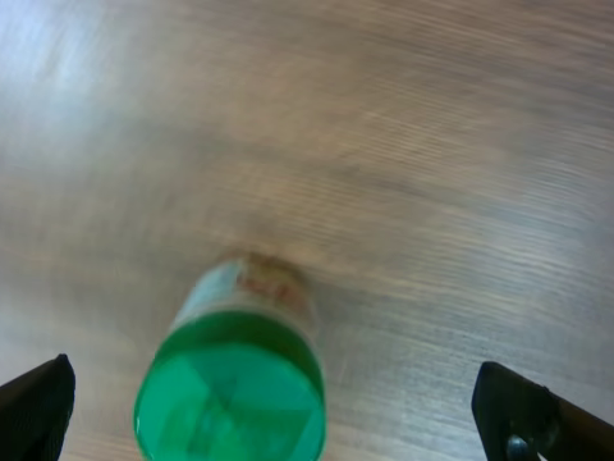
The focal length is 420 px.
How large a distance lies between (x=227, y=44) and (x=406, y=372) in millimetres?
190

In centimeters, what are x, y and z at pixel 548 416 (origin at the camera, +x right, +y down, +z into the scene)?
(4.1, 3.2, 7.4)

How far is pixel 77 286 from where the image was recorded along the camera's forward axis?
0.211 meters

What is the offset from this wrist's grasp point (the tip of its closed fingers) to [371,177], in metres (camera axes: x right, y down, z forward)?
(0.038, -0.060, 0.107)

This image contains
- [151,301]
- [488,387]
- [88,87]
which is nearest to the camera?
[488,387]

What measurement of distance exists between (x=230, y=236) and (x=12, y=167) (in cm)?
11.4

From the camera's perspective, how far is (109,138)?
0.191 m

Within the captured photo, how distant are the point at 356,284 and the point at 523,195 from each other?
0.091 m

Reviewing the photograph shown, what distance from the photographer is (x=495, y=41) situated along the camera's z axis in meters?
0.188

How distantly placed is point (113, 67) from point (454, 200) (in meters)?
0.172

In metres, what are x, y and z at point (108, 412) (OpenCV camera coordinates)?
(-0.116, 0.106, 0.232)

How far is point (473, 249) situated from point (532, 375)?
0.082 m

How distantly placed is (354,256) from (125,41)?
0.485ft

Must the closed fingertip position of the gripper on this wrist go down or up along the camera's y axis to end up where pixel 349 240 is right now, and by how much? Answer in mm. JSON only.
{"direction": "up", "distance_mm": 30}

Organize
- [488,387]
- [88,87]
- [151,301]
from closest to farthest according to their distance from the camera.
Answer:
[488,387] < [88,87] < [151,301]

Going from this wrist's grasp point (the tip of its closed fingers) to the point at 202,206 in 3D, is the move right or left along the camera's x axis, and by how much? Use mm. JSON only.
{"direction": "left", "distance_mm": 44}

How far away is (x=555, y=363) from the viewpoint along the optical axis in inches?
9.14

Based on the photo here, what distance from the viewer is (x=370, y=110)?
0.634ft

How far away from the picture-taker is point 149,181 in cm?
19.7

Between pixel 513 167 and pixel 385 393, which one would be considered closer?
pixel 513 167

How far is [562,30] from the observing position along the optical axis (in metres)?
0.188

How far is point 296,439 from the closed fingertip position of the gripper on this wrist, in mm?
45

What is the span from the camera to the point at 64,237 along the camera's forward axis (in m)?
0.203

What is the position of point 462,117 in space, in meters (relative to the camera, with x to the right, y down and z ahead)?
(0.071, -0.052, 0.196)

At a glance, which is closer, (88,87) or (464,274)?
(88,87)

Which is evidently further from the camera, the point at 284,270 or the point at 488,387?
the point at 284,270

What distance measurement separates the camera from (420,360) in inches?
9.02
